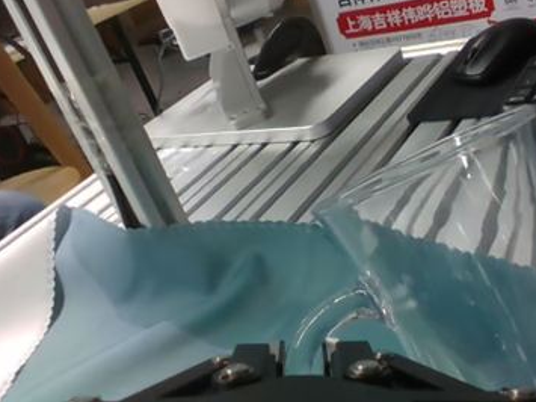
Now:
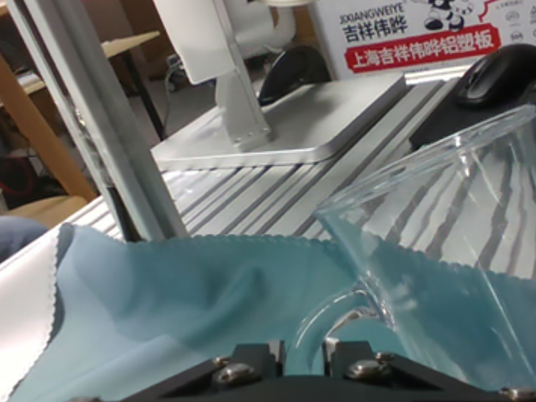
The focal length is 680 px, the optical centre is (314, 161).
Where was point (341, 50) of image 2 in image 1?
[334, 15]
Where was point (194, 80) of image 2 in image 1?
[188, 56]
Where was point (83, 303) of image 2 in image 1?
[83, 287]
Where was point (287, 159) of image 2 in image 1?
[284, 136]
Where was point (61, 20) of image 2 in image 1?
[54, 5]
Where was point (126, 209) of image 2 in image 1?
[125, 196]
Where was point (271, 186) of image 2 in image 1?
[268, 164]
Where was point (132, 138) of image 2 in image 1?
[130, 125]
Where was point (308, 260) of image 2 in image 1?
[309, 246]
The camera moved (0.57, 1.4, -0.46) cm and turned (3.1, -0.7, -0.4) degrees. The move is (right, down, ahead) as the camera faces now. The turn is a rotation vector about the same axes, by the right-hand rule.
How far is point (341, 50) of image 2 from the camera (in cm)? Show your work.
Same point in image 1: (334, 15)
Lens distortion: small
Corrected for the turn = (334, 15) rotated by (-3.1, 0.7, 0.4) degrees = (343, 53)
Disparity in y = 53 - 50 = 3 px, too small to triangulate
Depth ≈ 278.9 cm
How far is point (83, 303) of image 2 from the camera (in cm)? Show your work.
Same point in image 1: (83, 287)
Lens distortion: small
Corrected for the turn = (83, 287) rotated by (-3.1, 0.7, 0.4) degrees = (89, 323)
Disparity in y = 323 - 303 = 20 px
Pixels from centre = 323 - 161 = 162 px
Depth = (focal length · move down - pixels from centre · move ahead) / disparity = (680 · 1.4 - 162 · (-0.46)) / 20 = (952 - (-74.52)) / 20 = 1026.52 / 20 = 51.3 cm
